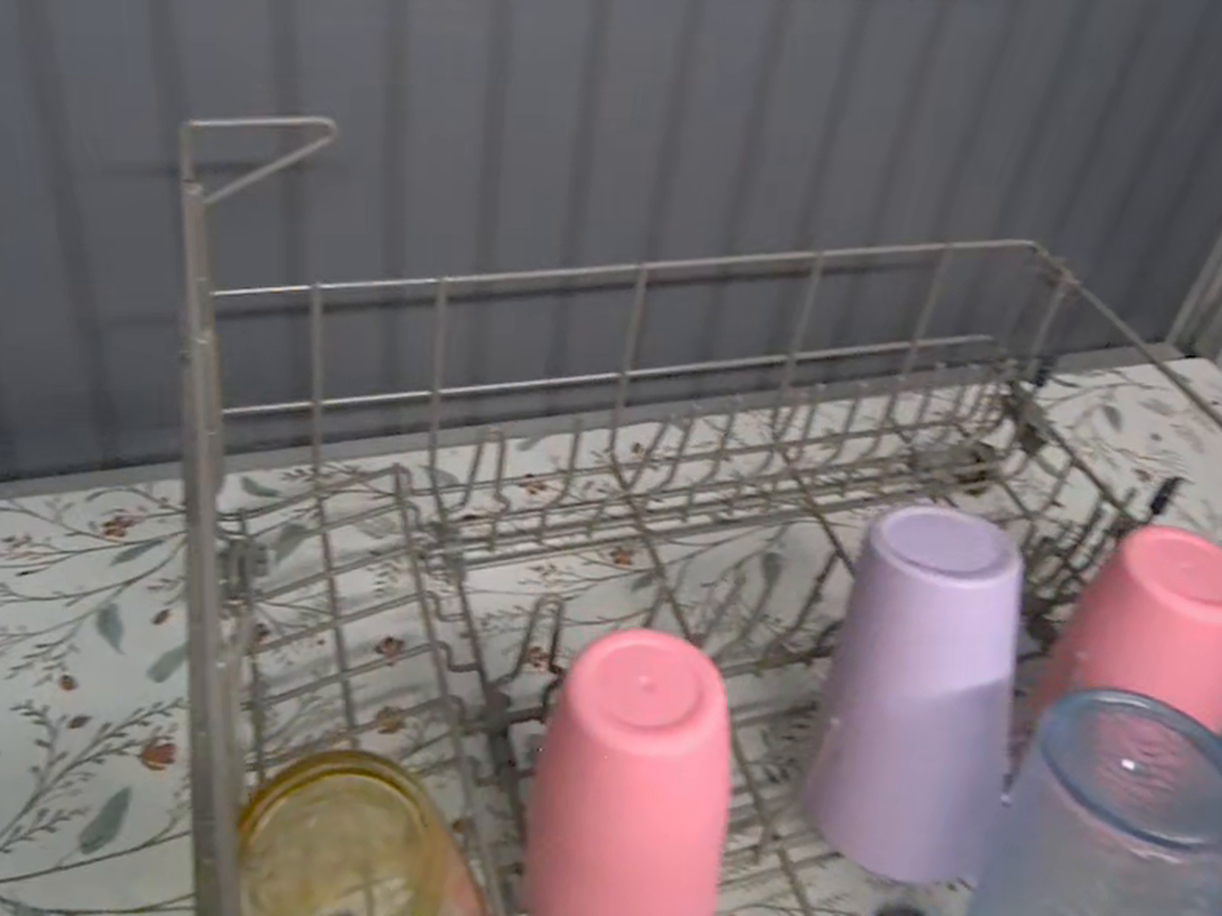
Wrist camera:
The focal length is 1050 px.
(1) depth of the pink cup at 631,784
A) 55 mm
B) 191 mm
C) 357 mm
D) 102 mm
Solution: C)
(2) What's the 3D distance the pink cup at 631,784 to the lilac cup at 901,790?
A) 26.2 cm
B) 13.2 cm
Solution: B)
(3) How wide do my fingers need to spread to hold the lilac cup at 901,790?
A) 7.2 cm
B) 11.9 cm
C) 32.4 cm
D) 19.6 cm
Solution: A)
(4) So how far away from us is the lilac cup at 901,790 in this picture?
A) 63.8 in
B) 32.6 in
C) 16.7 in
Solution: C)
